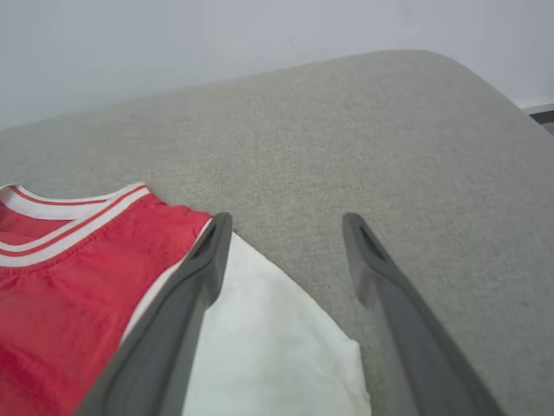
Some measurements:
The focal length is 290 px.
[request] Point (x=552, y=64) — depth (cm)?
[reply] approximately 59.0 centimetres
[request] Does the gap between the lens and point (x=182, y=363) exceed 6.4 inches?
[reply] no
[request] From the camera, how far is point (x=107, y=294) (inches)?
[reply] approximately 6.6 inches
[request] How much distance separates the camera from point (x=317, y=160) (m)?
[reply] approximately 0.234 metres
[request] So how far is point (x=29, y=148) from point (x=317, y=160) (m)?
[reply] approximately 0.331 metres
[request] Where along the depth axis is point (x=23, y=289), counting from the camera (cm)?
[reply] approximately 17.8 centimetres
